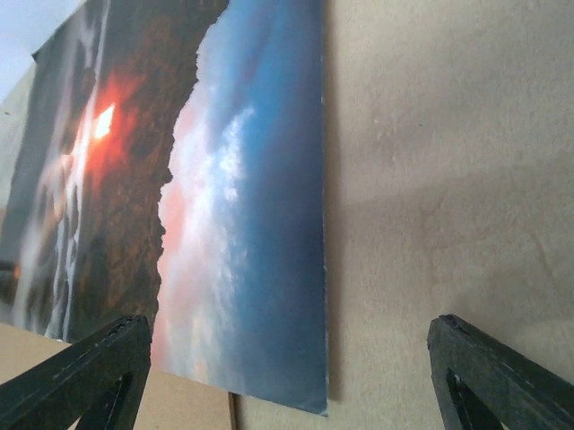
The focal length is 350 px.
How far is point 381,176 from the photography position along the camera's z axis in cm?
11.5

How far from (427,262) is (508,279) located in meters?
0.021

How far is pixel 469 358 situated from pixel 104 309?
0.650 feet

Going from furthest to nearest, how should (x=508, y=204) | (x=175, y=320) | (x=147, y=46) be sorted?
(x=147, y=46) > (x=175, y=320) > (x=508, y=204)

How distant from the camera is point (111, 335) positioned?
8.1cm

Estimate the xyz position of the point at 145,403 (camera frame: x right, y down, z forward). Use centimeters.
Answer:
(-7.0, 9.4, 17.1)

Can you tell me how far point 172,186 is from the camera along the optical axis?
7.06 inches

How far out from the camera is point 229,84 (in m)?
0.164

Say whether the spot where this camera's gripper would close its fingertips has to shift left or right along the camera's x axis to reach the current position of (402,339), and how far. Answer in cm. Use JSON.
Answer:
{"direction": "right", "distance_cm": 3.3}

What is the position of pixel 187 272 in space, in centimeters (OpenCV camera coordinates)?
(-4.6, 2.8, 16.2)

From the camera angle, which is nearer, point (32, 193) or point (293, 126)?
point (293, 126)

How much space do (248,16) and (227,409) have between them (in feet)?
0.565

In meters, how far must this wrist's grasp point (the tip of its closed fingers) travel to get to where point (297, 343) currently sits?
0.029

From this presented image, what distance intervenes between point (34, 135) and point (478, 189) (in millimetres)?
418

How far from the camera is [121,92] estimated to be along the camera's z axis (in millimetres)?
239

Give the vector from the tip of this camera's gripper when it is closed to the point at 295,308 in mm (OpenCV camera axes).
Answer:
(2, 0, 29)

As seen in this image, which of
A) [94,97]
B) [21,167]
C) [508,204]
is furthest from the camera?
[21,167]

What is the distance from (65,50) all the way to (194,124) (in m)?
0.264

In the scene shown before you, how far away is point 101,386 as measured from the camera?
0.260ft

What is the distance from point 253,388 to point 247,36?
151 millimetres

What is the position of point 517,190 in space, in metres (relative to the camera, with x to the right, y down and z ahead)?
(0.060, -0.006, 0.091)

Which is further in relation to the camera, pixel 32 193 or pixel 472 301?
pixel 32 193

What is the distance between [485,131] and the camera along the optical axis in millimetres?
97

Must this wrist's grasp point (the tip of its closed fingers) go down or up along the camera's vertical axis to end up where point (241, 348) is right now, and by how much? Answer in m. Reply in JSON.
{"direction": "down", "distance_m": 0.020}

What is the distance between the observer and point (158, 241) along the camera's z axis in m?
0.181

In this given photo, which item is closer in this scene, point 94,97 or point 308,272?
point 308,272

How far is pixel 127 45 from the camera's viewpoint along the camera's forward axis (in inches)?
9.80
